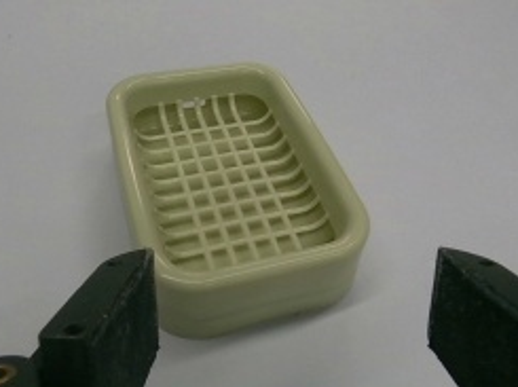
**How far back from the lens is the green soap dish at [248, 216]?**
Its depth is about 19.2 cm.

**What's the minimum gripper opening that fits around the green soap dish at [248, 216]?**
It's about 8.4 cm across.

